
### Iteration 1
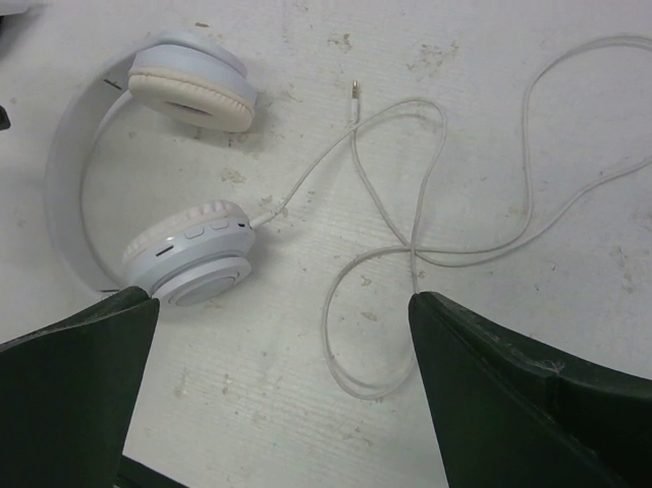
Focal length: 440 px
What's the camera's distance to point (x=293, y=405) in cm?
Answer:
Roughly 30.4cm
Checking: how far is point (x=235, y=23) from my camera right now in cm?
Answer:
Roughly 36.0cm
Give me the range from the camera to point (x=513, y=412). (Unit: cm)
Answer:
Roughly 8.5cm
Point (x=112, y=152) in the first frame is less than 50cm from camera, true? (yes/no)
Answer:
Yes

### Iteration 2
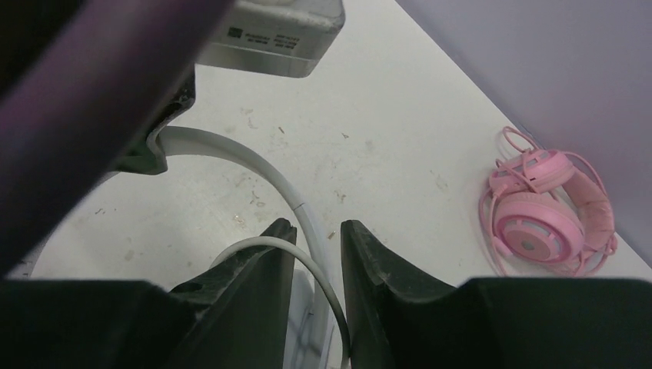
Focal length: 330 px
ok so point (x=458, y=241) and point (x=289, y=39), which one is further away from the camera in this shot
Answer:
Point (x=458, y=241)
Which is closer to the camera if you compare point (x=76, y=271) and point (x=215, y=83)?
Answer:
Point (x=76, y=271)
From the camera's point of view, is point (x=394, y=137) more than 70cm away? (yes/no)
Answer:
No
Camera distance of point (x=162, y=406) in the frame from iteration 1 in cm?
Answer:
Roughly 31.8cm
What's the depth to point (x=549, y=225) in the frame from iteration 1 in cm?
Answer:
Roughly 29.6cm
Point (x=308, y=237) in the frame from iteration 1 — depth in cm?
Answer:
Roughly 32.1cm
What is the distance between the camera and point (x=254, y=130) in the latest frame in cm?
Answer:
Roughly 45.5cm
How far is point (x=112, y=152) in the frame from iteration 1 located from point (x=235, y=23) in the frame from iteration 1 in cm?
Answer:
Roughly 15.0cm
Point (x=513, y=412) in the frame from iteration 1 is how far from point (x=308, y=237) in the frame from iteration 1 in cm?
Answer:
Roughly 24.4cm
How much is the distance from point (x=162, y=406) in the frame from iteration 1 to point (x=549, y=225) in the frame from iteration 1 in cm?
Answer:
Roughly 29.7cm
